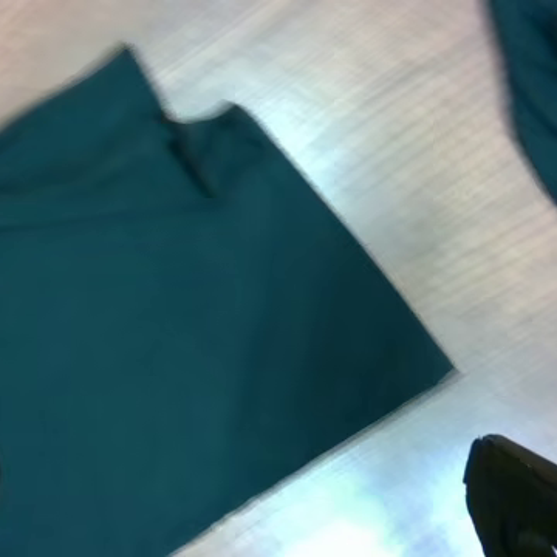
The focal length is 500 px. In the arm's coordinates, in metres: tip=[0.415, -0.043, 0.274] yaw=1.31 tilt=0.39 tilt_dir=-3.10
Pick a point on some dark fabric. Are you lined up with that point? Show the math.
Dark fabric: pixel (119, 307)
Going straight down, the gripper lands at: (278, 303)
Gap right in the image ~ -0.123 m
Gap up in the image ~ -0.006 m
Image right, in the arm's axes = (cos(yaw), sin(yaw)) = (cos(1.31), sin(1.31)) = (0.258, 0.966)
Image up, in the arm's axes = (-sin(yaw), cos(yaw)) = (-0.966, 0.258)
Move = gap right * image right + gap up * image up = -0.123 * (0.258, 0.966) + (-0.006) * (-0.966, 0.258) = (-0.026, -0.120) m
Goal = tip + move = (0.415, -0.043) + (-0.026, -0.120) = (0.389, -0.163) m
Length of the move = sqrt((-0.026)**2 + (-0.120)**2) = 0.123 m
Lined up (within 0.02 m)? 0.123 >= 0.02, so no
